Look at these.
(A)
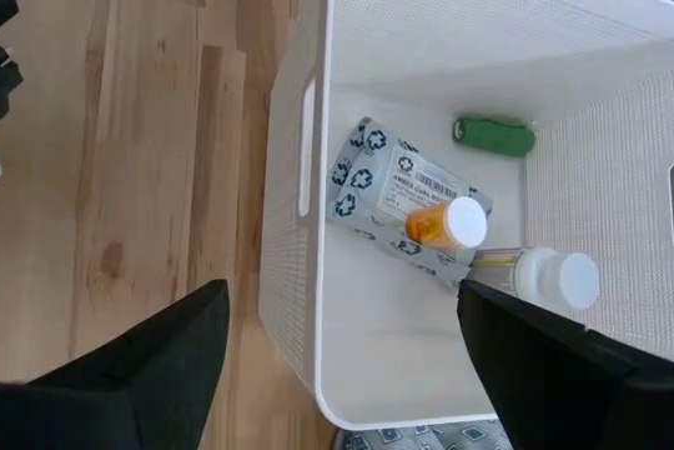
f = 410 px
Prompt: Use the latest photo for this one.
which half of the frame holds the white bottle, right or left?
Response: right

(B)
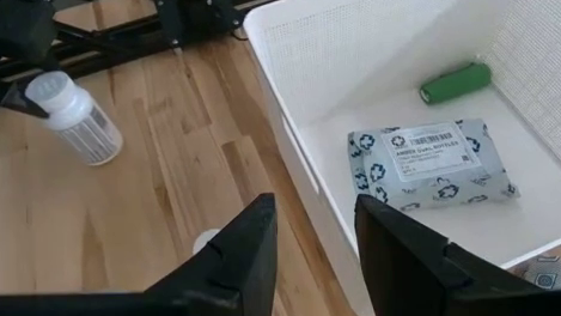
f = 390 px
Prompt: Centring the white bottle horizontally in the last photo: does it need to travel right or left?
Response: right

